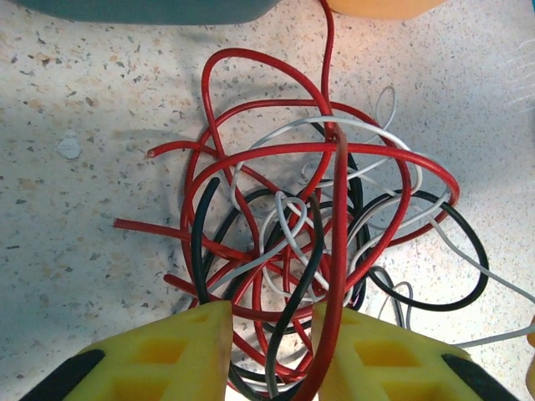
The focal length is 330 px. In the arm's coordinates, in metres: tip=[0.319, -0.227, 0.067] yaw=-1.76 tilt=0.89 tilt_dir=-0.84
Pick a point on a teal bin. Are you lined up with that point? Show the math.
Teal bin: pixel (115, 12)
Spot straight below the gripper: (199, 302)
Offset right in the image: about -0.044 m
Offset up in the image: about 0.104 m
Image right, in the arm's axes = (cos(yaw), sin(yaw)) = (cos(-1.76), sin(-1.76)) = (-0.188, -0.982)
Image up, in the arm's axes = (-sin(yaw), cos(yaw)) = (0.982, -0.188)
Move = offset right * image right + offset up * image up = -0.044 * (-0.188, -0.982) + 0.104 * (0.982, -0.188) = (0.110, 0.024) m
New position = tip + move = (0.319, -0.227) + (0.110, 0.024) = (0.429, -0.203) m
Length of the move = sqrt(0.110^2 + 0.024^2) = 0.113 m
Lined up (within 0.02 m)? 0.113 >= 0.02, so no
